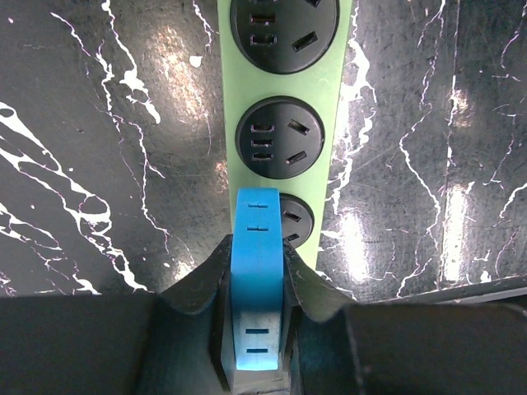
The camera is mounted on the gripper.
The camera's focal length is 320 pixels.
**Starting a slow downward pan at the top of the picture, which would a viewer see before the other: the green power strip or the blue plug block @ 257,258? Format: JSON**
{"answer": "the green power strip"}

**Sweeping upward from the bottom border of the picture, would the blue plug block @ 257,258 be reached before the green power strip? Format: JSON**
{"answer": "yes"}

